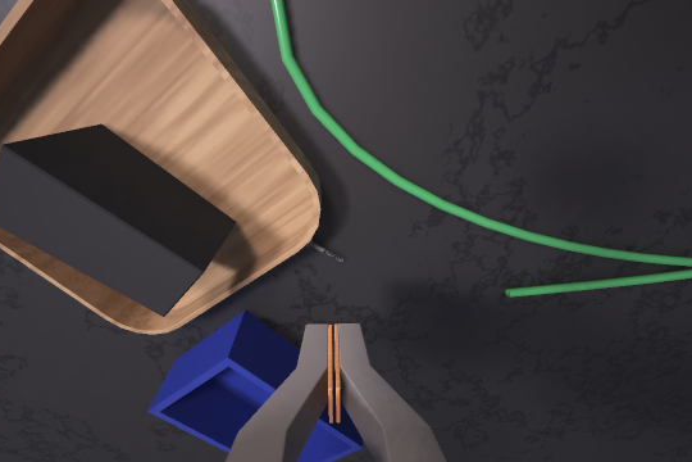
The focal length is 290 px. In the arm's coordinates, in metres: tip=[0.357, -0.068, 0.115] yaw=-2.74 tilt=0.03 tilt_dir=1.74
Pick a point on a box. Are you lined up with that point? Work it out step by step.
Box: pixel (105, 213)
Going straight down, the gripper lands at: (332, 261)
Offset right in the picture ≈ -0.088 m
Offset up in the picture ≈ 0.061 m
Picture right, in the arm's axes = (cos(yaw), sin(yaw)) = (cos(-2.74), sin(-2.74)) = (-0.920, -0.391)
Picture up, in the arm's axes = (-sin(yaw), cos(yaw)) = (0.391, -0.920)
Move = offset right · picture right + offset up · picture up = -0.088 · (-0.920, -0.391) + 0.061 · (0.391, -0.920) = (0.105, -0.022) m
Goal = tip + move = (0.357, -0.068) + (0.105, -0.022) = (0.462, -0.090) m
Distance to move = √(0.105² + (-0.022)²) = 0.107 m
Lined up (within 0.02 m)? 0.107 ≥ 0.02, so no
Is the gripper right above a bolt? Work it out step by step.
Bolt: pixel (324, 250)
Going straight down, the gripper lands at: (332, 261)
Offset right in the picture ≈ -0.005 m
Offset up in the picture ≈ 0.012 m
Picture right, in the arm's axes = (cos(yaw), sin(yaw)) = (cos(-2.74), sin(-2.74)) = (-0.920, -0.391)
Picture up, in the arm's axes = (-sin(yaw), cos(yaw)) = (0.391, -0.920)
Move = offset right · picture right + offset up · picture up = -0.005 · (-0.920, -0.391) + 0.012 · (0.391, -0.920) = (0.009, -0.009) m
Goal = tip + move = (0.357, -0.068) + (0.009, -0.009) = (0.366, -0.077) m
Distance to move = √(0.009² + (-0.009)²) = 0.013 m
Lined up (within 0.02 m)? 0.013 < 0.02, so yes
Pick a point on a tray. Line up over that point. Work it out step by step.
Tray: pixel (148, 108)
Going straight down, the gripper lands at: (332, 261)
Offset right in the picture ≈ -0.089 m
Offset up in the picture ≈ 0.094 m
Picture right, in the arm's axes = (cos(yaw), sin(yaw)) = (cos(-2.74), sin(-2.74)) = (-0.920, -0.391)
Picture up, in the arm's axes = (-sin(yaw), cos(yaw)) = (0.391, -0.920)
Move = offset right · picture right + offset up · picture up = -0.089 · (-0.920, -0.391) + 0.094 · (0.391, -0.920) = (0.119, -0.052) m
Goal = tip + move = (0.357, -0.068) + (0.119, -0.052) = (0.476, -0.120) m
Distance to move = √(0.119² + (-0.052)²) = 0.130 m
Lined up before moving (within 0.02 m)? 0.130 ≥ 0.02, so no
